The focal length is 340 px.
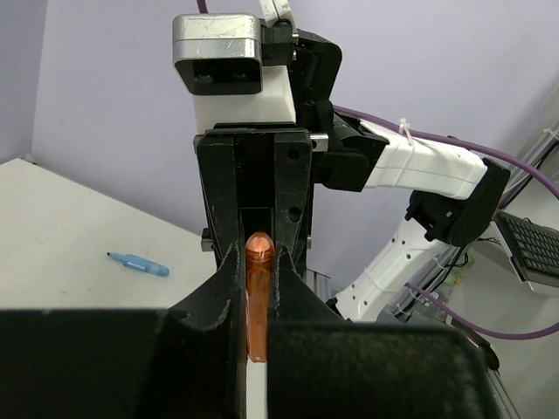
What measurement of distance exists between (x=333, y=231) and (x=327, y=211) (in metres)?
0.058

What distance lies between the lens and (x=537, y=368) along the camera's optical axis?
2.914ft

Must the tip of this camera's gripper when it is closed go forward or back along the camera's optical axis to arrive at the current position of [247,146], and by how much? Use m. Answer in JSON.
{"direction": "forward", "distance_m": 0.047}

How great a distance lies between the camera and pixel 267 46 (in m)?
0.164

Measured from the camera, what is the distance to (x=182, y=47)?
0.157 metres

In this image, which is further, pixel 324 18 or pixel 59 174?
pixel 59 174

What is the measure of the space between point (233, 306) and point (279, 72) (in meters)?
0.143

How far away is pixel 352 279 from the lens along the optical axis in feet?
2.977

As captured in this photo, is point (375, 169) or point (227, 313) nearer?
point (227, 313)

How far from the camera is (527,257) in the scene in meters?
0.635

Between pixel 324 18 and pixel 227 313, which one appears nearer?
pixel 227 313

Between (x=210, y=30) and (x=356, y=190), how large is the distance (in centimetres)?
20.6

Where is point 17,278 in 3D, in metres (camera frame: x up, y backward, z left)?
(-0.105, -0.526, 0.405)

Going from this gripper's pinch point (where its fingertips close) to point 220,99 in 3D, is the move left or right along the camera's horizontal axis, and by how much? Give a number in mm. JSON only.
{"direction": "left", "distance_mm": 27}

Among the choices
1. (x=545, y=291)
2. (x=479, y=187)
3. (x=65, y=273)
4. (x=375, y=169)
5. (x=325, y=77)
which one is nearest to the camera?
(x=325, y=77)

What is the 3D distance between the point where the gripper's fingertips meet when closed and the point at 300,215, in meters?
0.053

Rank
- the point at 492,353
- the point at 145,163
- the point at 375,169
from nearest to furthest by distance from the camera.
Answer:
the point at 375,169
the point at 145,163
the point at 492,353

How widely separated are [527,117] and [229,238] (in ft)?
2.462

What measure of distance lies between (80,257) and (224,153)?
0.551 meters

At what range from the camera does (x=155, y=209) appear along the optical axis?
856 mm

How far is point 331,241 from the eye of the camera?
85.9 cm

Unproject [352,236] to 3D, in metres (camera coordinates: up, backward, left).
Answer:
(-0.060, -0.847, -0.183)

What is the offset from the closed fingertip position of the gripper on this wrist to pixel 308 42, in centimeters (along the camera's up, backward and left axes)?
(13.6, -8.8, -2.7)

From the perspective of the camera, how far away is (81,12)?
66.9 centimetres

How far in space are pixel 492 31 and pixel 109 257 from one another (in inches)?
32.48

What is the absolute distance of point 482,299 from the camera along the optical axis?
0.961 meters

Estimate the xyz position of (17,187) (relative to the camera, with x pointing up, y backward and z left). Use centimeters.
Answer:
(5.0, -68.8, 53.0)
